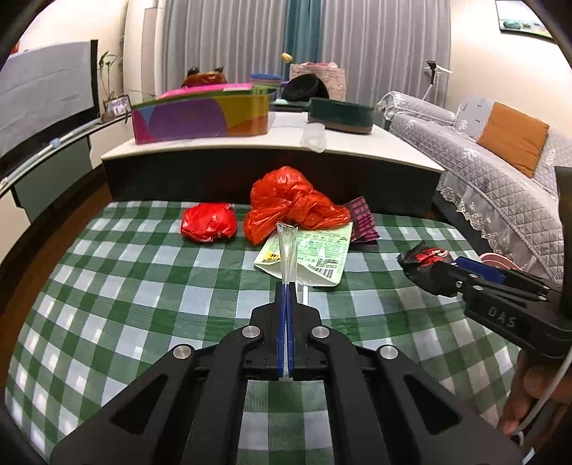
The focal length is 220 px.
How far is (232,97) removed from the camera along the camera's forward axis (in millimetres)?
262

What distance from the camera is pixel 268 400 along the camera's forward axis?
131 mm

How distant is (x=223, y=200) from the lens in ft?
1.066

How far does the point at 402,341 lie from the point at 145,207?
0.403m

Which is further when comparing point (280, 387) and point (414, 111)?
point (414, 111)

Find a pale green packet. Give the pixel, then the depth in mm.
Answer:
(315, 254), 249 mm

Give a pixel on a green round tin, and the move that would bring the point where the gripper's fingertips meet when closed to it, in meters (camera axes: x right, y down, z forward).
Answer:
(340, 114), offset (0.103, -0.260, 0.237)

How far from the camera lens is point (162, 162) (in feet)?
0.936

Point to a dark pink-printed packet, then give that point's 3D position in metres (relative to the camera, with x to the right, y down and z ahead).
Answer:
(363, 220), at (0.105, -0.017, 0.286)

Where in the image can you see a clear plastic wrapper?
(288, 250)

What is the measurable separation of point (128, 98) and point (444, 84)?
293.1cm

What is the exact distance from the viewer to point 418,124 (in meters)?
1.039

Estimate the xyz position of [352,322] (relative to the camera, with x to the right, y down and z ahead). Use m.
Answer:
(0.062, 0.084, 0.190)

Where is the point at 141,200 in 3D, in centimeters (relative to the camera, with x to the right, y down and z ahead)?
(-25.4, -5.8, 32.4)

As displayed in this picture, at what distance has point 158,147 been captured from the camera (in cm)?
27.6

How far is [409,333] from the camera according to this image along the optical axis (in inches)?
6.95

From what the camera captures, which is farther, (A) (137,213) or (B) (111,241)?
(A) (137,213)

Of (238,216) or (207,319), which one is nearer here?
(207,319)

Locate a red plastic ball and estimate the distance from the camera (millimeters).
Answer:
[208,222], 259 millimeters

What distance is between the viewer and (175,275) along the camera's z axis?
0.220 meters

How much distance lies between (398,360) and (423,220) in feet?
1.137

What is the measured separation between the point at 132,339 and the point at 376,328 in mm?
234

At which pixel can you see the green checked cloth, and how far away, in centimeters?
(143, 286), 20.2 centimeters
